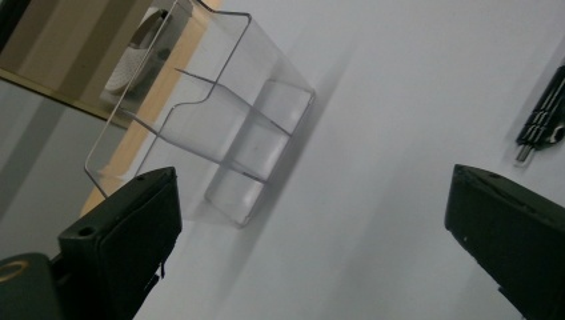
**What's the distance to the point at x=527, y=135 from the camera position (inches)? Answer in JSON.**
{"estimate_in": 5.7}

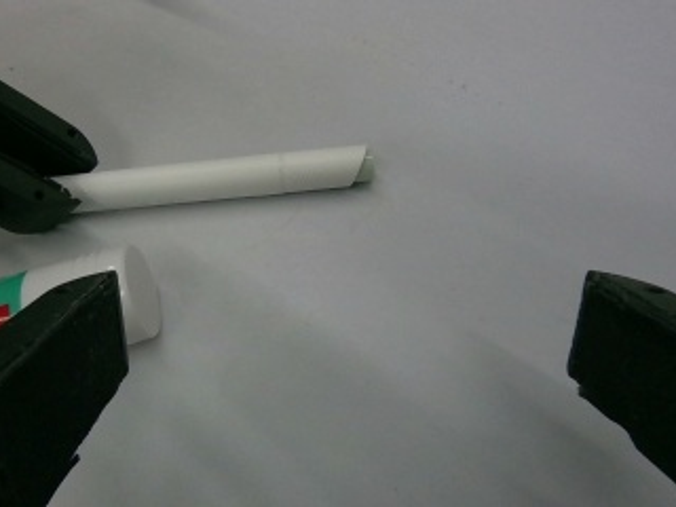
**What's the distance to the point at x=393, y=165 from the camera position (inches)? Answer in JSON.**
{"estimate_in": 6.1}

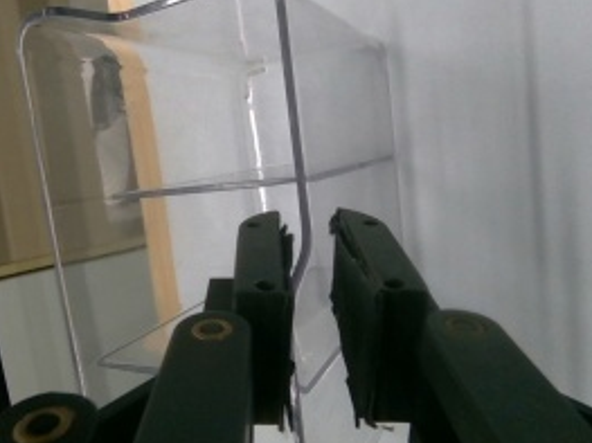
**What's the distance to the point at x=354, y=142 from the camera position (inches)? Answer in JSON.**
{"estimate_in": 5.6}

